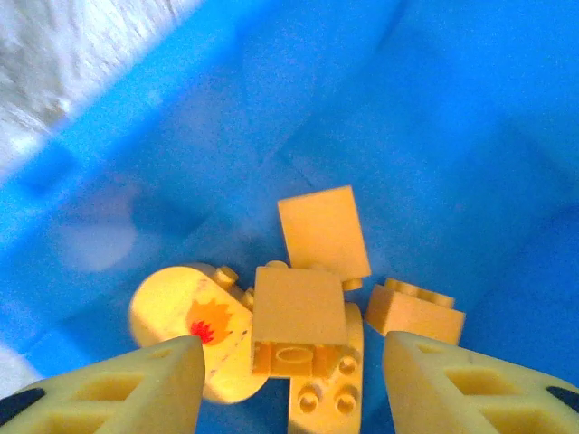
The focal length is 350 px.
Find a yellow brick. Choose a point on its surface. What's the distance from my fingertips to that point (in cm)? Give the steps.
Where the fingertips would meet: at (294, 351), depth ~ 9.3 cm
Yellow brick: at (298, 321), depth ~ 11.8 cm
Forward = object depth - fingertip depth = 11.8 - 9.3 = 2.5 cm
Right of the fingertips ~ 0.2 cm
Down from the fingertips ~ -0.1 cm
Total distance = sqrt(forward**2 + right**2 + down**2) = sqrt(2.5**2 + 0.2**2 + (-0.1)**2) = 2.5 cm
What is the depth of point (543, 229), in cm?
17.8
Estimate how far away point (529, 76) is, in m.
0.169
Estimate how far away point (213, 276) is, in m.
0.148
